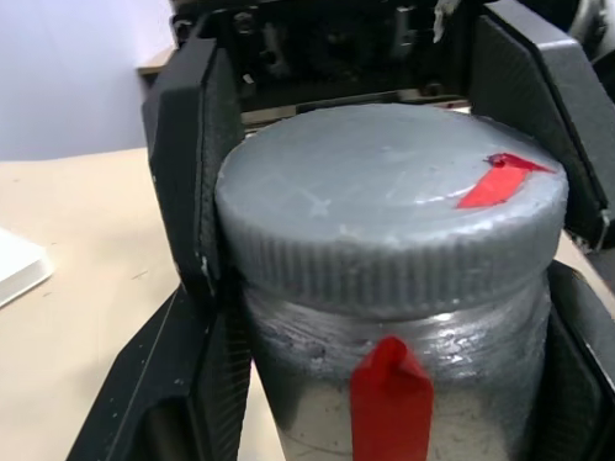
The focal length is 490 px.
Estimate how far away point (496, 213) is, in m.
0.056
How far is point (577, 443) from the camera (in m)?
0.062
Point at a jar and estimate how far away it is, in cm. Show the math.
Position in the image: (390, 441)
Edges: (247, 310), (549, 310)
Apparent size = 549 - 247 = 302 px
Actual size: about 4.1 cm
Depth = focal length * actual size / apparent size = 490 * 4.1 / 302 = 6.7 cm
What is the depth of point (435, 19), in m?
0.114
